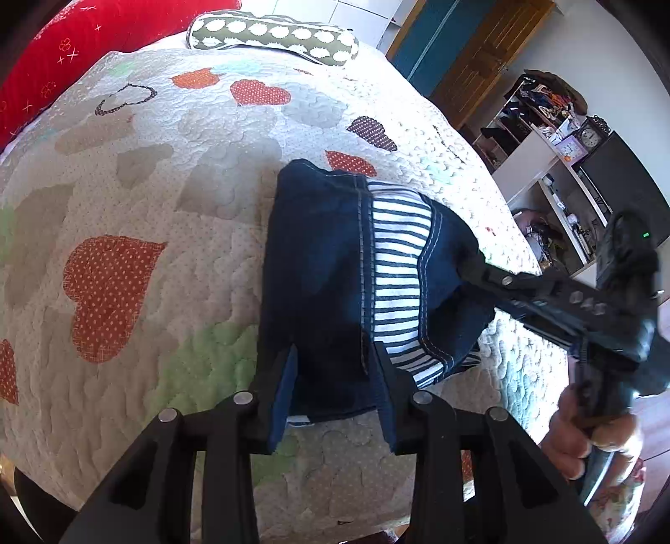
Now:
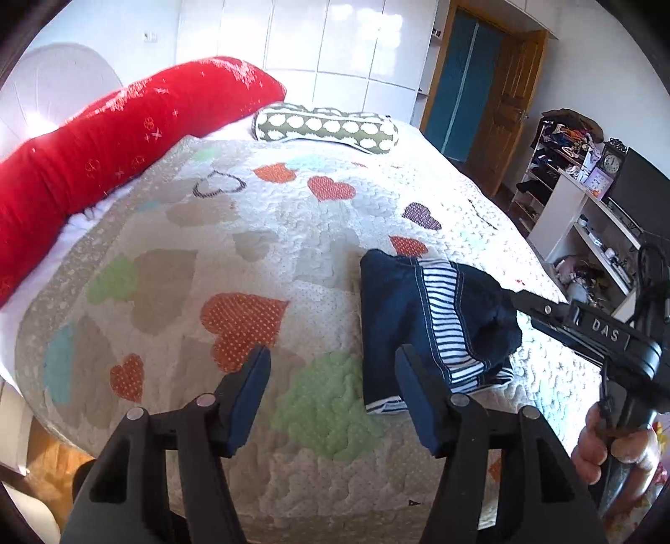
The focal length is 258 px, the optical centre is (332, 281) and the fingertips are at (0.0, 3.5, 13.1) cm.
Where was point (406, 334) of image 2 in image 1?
[334, 299]
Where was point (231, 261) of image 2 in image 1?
[107, 191]
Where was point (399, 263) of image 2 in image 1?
[335, 184]
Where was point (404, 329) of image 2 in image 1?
[330, 290]
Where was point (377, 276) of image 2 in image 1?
[298, 201]
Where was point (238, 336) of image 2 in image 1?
[99, 302]
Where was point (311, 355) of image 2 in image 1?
[187, 330]
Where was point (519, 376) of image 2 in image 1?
[485, 358]
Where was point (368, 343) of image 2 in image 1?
[271, 307]
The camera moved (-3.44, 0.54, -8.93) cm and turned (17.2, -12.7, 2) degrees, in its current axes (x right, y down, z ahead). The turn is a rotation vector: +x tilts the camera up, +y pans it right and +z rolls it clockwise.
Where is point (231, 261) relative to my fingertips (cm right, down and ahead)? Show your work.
Same point in image 1: (107, 191)
Lens distortion: too large to triangulate
Depth ~ 28.7 cm
Right of the camera ~ -12.0 cm
Down from the camera ~ -2.3 cm
Offset = (right, down, depth) - fingertips = (-12.0, -2.3, 28.7) - (0.0, 3.5, 13.1) = (-12.0, -5.8, 15.6) cm
Is that point where the fingertips would close? no
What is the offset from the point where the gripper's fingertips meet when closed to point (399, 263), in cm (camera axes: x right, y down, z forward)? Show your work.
Same point in image 1: (335, 184)
Lens distortion: too large to triangulate
Depth ~ 24.8 cm
Right of the camera ~ 6.6 cm
Down from the camera ~ -1.8 cm
Offset = (right, down, depth) - fingertips = (6.6, -1.8, 24.8) - (0.0, 3.5, 13.1) = (6.6, -5.3, 11.7) cm
Is that point where the fingertips would close? no
